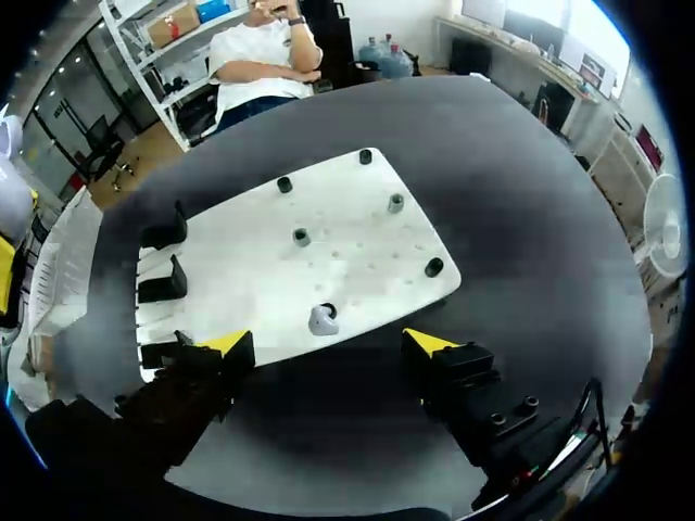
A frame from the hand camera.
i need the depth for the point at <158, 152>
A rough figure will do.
About 181 cm

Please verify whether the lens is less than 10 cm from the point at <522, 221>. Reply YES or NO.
NO

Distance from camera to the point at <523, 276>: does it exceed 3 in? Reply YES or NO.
YES

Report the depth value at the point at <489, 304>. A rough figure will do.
About 14 cm

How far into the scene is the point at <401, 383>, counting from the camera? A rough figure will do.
About 13 cm

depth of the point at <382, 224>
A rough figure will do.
About 18 cm

